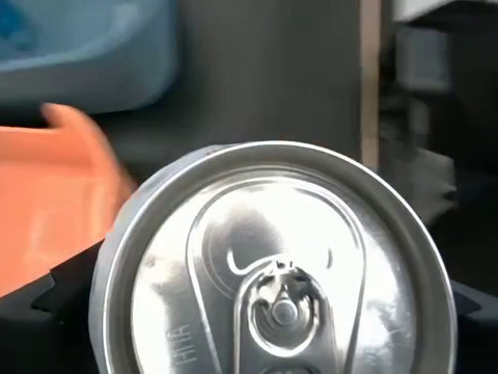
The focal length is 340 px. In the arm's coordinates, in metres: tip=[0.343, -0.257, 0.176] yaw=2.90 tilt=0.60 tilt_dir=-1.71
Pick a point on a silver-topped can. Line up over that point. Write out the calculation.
Silver-topped can: at (272, 273)
Going straight down, the gripper lands at: (231, 248)
Offset right in the image ≈ 0.006 m
Offset up in the image ≈ -0.008 m
Image right, in the arm's axes = (cos(yaw), sin(yaw)) = (cos(2.90), sin(2.90)) = (-0.971, 0.239)
Image up, in the arm's axes = (-sin(yaw), cos(yaw)) = (-0.239, -0.971)
Move = offset right · image right + offset up · image up = 0.006 · (-0.971, 0.239) + (-0.008) · (-0.239, -0.971) = (-0.004, 0.009) m
New position = tip + move = (0.343, -0.257) + (-0.004, 0.009) = (0.339, -0.248) m
Length of the move = √((-0.004)² + 0.009²) = 0.010 m
Already lined up (within 0.02 m)? 0.010 < 0.02, so yes
